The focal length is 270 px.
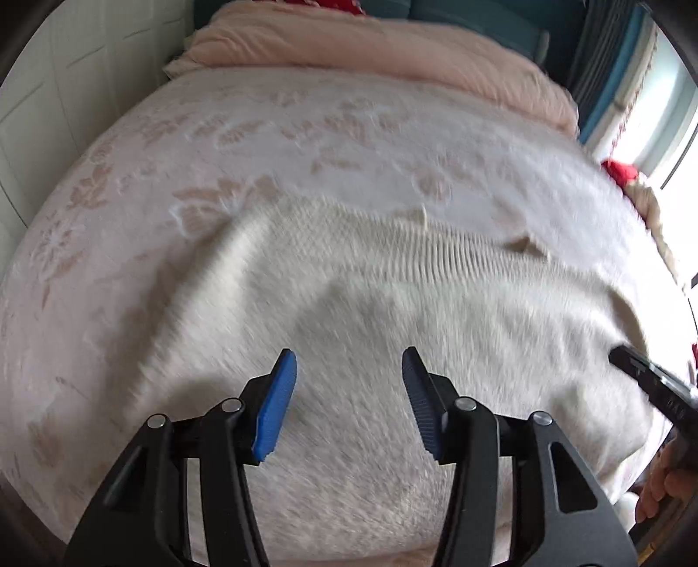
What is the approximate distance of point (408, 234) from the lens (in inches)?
9.14

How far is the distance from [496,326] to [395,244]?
0.11m

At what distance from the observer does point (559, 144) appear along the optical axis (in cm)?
66.4

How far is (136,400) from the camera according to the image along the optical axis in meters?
0.13

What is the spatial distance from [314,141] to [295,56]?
485mm

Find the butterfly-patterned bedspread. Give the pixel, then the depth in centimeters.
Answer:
[130, 196], 21.8 centimeters

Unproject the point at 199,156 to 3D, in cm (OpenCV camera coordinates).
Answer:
(-18.3, -15.6, 26.7)

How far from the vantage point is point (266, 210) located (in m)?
0.22

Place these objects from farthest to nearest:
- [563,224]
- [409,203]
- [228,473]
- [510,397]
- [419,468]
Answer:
[563,224] → [409,203] → [510,397] → [419,468] → [228,473]

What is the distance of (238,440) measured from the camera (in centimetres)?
6.0

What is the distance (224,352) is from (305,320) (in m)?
0.06

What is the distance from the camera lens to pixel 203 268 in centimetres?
18.2

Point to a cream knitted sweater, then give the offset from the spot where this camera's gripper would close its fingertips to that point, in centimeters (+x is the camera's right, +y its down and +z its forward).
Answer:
[392, 305], offset (3.3, -1.9, 6.1)

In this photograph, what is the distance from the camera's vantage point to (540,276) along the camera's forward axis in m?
0.25

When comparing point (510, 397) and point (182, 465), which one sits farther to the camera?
point (510, 397)

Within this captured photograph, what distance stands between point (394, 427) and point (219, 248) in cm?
17.9

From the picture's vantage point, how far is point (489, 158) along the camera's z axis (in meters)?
0.39

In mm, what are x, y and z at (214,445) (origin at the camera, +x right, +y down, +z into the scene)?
(-34, 42, 53)

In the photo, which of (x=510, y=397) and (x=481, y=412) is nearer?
(x=481, y=412)
